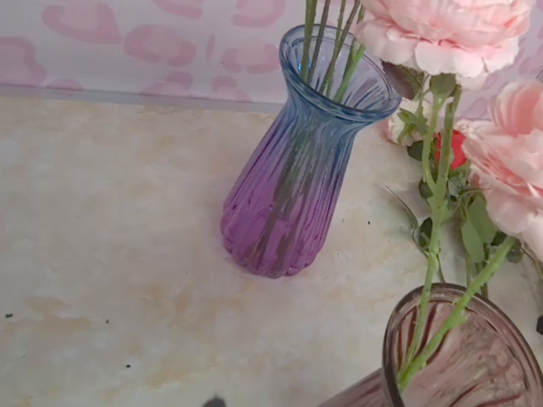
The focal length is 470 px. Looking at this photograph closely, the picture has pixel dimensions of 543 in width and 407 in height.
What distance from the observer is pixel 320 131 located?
372mm

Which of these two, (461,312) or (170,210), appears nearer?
(461,312)

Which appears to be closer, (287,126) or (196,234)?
(287,126)

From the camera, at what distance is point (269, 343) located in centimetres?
45.4

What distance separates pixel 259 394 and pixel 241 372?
0.023 metres

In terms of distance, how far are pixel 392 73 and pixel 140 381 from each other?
0.314 m

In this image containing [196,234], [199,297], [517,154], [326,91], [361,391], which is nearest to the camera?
[517,154]

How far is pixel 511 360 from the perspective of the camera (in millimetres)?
251

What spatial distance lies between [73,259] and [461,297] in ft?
1.105

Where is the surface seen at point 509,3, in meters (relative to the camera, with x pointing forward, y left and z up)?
(0.164, -0.093, 0.074)

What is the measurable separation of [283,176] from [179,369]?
0.549 ft

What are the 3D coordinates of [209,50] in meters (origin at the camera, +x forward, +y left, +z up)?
(0.594, 0.069, 0.176)

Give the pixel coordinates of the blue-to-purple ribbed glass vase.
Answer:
[301, 161]

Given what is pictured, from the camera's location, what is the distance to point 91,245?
1.547 ft

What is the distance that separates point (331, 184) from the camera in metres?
0.425

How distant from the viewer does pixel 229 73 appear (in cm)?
62.6

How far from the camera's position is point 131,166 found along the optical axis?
533mm

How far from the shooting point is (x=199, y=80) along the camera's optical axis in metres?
0.627
